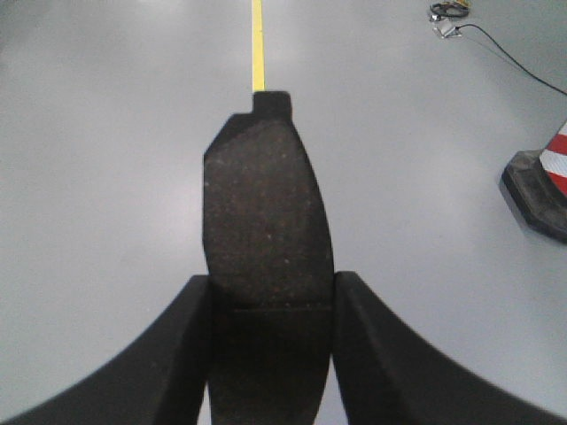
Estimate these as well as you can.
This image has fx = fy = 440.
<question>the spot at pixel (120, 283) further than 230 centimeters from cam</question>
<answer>no</answer>
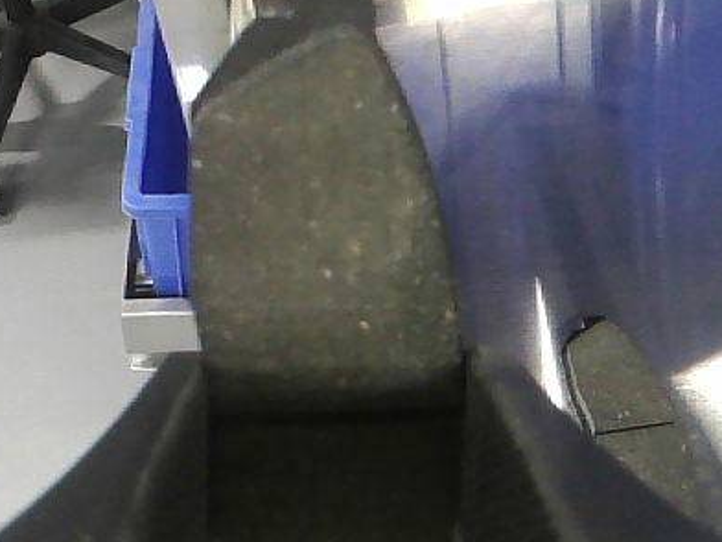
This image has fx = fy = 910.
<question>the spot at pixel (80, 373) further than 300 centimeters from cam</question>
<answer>no</answer>
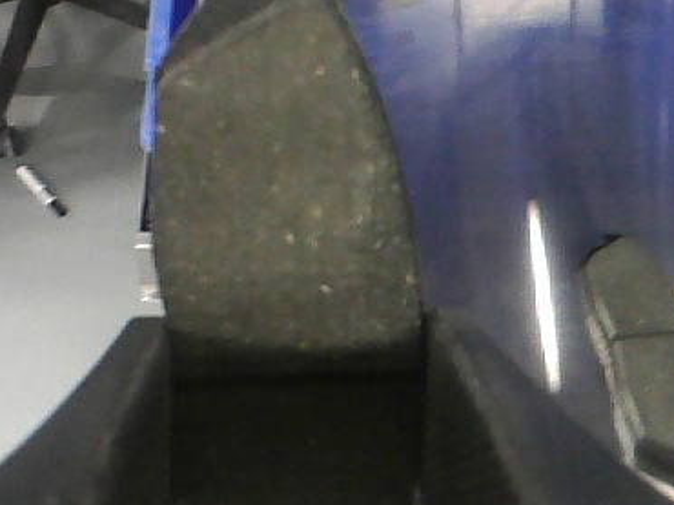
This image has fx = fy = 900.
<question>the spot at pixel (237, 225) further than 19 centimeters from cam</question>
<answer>no</answer>
